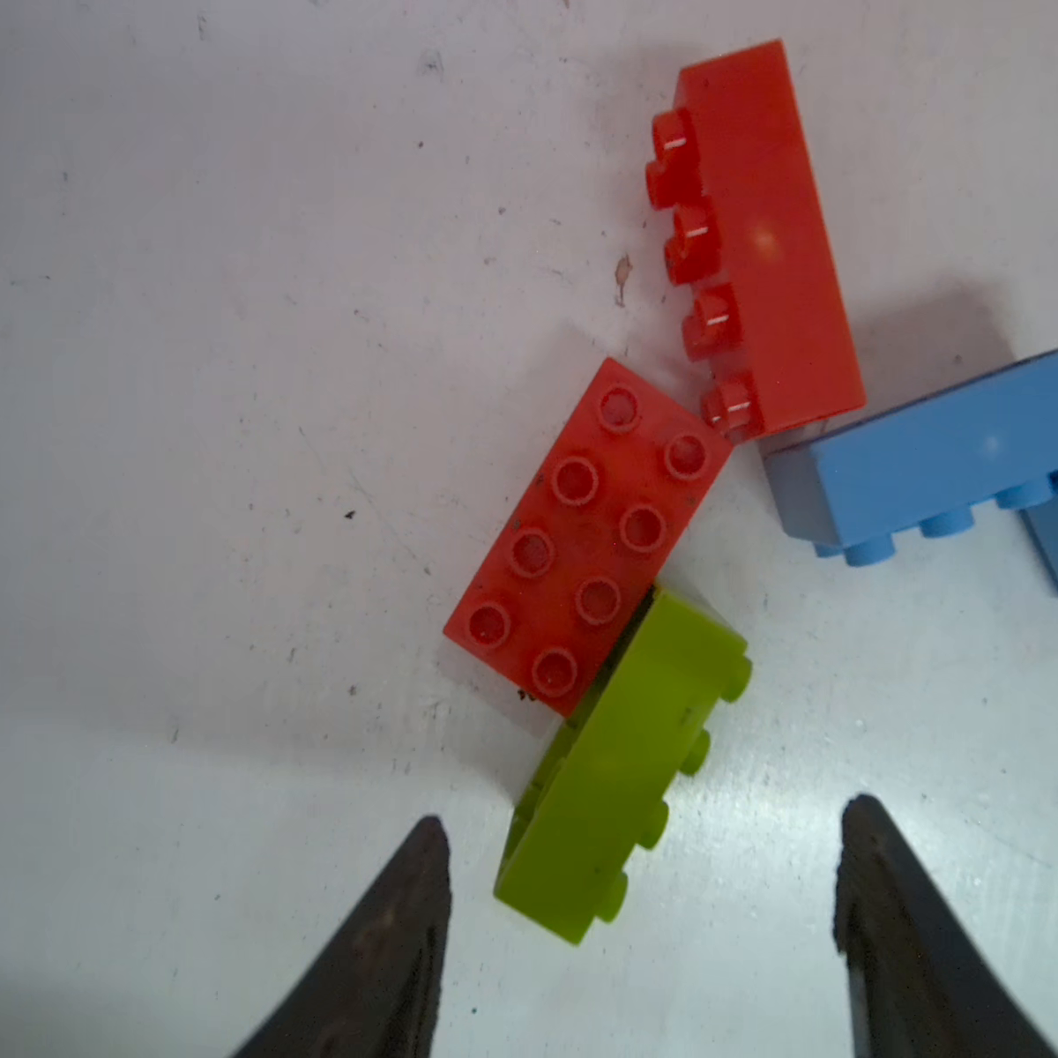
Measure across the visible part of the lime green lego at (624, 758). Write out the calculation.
Physical size ≈ 6.5 cm
Endpoints: (532, 921), (707, 613)
Size in the image = √((707 - 532)² + (921 - 613)²) = 354 px
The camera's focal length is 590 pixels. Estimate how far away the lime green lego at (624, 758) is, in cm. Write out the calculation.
Distance = focal length × physical size / size in the image = 590 × 6.5 / 354 = 10.8 cm
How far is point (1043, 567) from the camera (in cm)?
14.0
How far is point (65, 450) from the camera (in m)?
0.14
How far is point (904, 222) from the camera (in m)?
0.14
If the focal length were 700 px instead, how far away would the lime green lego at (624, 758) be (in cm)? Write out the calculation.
Distance = focal length × physical size / size in the image = 700 × 6.5 / 354 = 12.9 cm
